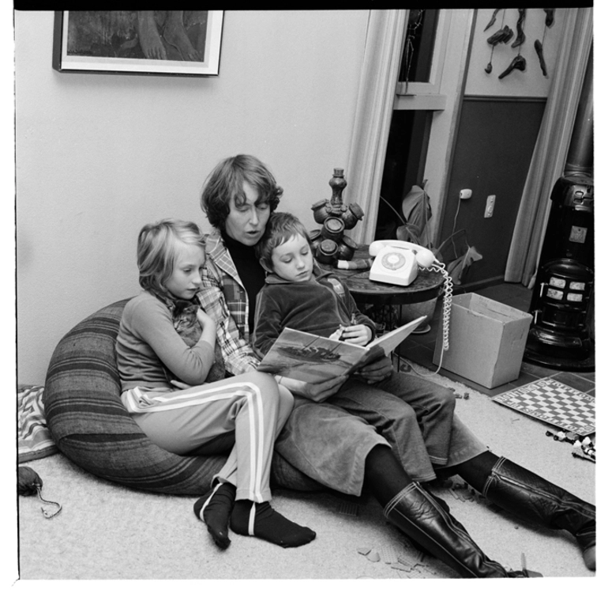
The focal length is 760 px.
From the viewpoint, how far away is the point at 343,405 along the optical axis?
6.61 ft

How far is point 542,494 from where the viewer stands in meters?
1.91

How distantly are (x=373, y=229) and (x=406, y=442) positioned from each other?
119cm

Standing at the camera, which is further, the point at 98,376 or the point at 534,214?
the point at 534,214

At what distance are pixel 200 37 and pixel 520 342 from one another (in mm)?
1590

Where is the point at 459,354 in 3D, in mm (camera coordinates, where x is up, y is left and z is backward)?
(-225, -584, -2855)

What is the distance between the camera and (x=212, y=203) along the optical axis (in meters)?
2.07

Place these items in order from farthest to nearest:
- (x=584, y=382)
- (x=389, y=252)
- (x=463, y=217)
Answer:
1. (x=463, y=217)
2. (x=584, y=382)
3. (x=389, y=252)

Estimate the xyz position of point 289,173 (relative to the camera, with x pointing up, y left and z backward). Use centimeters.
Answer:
(41, 5, -258)

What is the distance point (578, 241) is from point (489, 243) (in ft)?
2.54

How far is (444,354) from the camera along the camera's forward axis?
2900 mm

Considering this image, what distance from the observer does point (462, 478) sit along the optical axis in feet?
6.82

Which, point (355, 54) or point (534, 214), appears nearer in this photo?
point (355, 54)

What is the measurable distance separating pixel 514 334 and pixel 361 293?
2.42 feet

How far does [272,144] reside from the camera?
2496 millimetres

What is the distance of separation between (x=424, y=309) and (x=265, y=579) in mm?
1840

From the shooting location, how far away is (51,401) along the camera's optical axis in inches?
77.9

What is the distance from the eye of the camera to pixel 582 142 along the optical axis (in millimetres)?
3004

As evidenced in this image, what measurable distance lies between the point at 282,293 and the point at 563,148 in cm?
217

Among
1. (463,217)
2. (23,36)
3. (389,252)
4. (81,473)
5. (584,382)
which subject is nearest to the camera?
(23,36)

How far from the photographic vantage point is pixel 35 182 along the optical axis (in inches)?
79.0

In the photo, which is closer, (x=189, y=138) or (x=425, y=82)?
(x=189, y=138)

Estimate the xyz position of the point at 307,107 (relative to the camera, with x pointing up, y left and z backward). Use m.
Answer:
(0.62, -0.01, -2.52)
